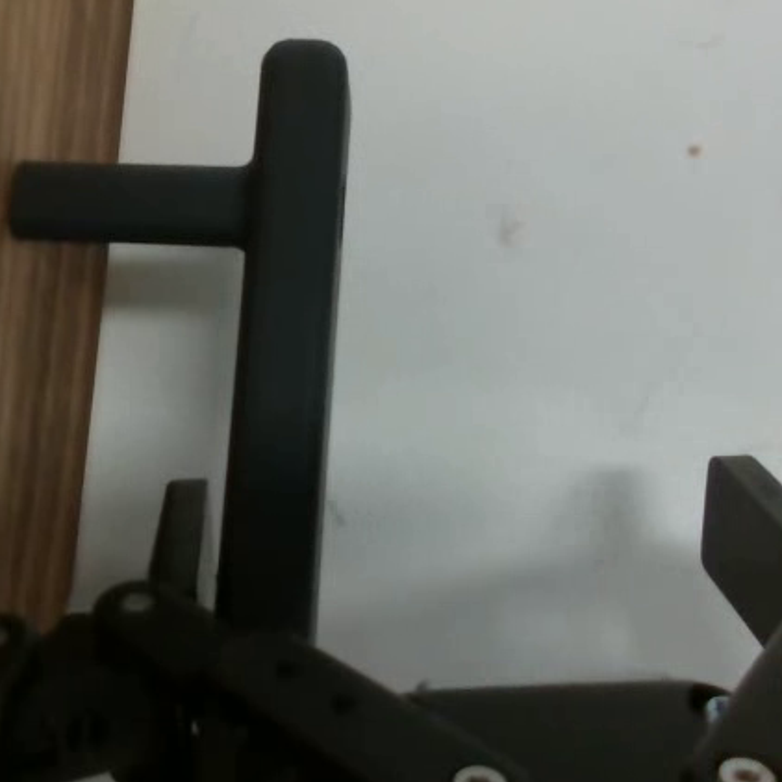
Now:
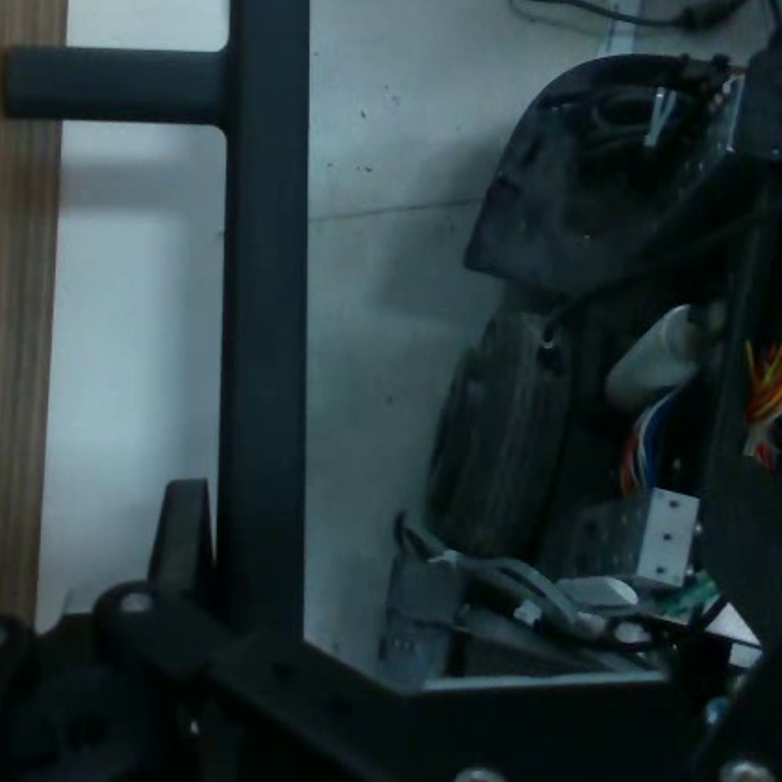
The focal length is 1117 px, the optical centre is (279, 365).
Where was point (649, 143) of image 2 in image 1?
out of view
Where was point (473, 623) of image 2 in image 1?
out of view
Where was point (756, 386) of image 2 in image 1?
out of view
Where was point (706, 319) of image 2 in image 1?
out of view
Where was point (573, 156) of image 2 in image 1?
out of view
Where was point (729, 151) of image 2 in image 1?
out of view
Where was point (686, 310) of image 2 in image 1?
out of view
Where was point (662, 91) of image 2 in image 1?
out of view
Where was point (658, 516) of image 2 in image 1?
out of view
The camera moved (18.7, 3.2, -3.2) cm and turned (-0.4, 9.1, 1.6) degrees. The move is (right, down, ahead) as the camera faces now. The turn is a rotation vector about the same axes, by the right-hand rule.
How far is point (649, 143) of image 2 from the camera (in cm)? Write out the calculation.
Same point in image 1: out of view, so can't triangulate
Depth: about 66.8 cm
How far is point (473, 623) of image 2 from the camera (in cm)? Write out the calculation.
Same point in image 1: out of view, so can't triangulate
Depth: about 66.1 cm
